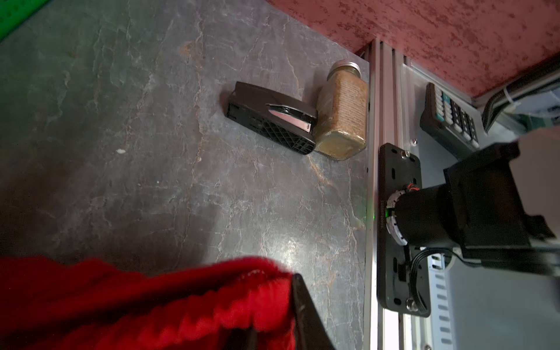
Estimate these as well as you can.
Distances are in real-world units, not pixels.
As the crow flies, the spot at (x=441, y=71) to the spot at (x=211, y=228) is 520 mm.
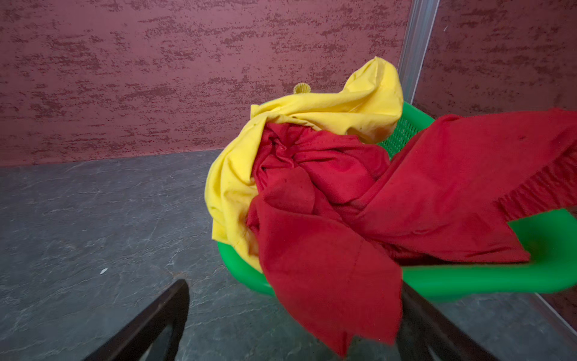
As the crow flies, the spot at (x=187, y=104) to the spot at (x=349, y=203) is 421 mm.
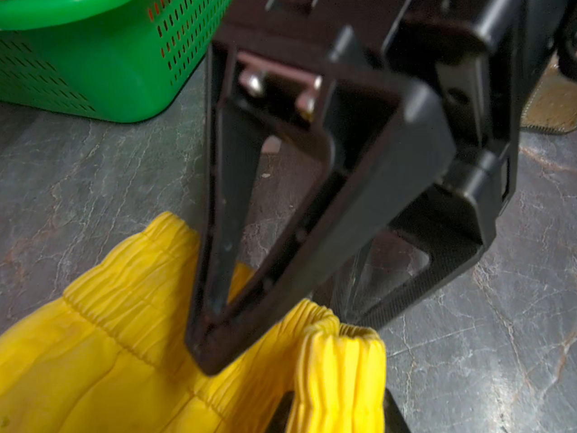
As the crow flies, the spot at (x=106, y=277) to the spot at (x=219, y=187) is 104 mm.
